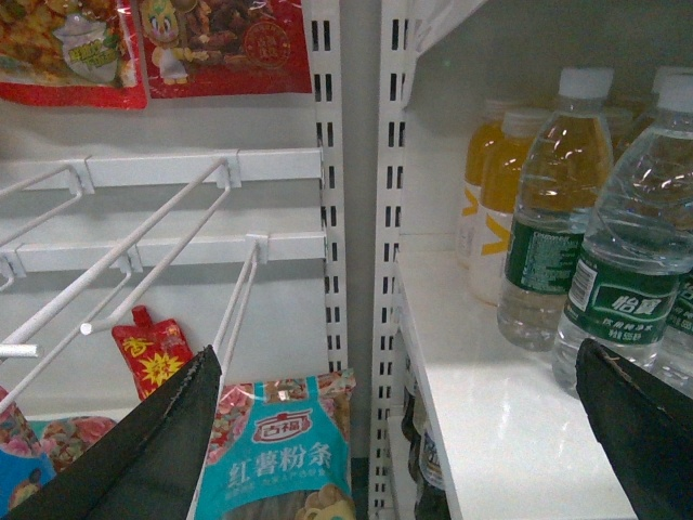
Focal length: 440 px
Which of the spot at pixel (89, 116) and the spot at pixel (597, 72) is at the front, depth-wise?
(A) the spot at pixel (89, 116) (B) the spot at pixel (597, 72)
B

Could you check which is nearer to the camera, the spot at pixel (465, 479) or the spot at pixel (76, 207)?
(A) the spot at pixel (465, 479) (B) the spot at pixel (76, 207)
A

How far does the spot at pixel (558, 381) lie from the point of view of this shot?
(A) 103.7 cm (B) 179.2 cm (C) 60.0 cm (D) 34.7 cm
D

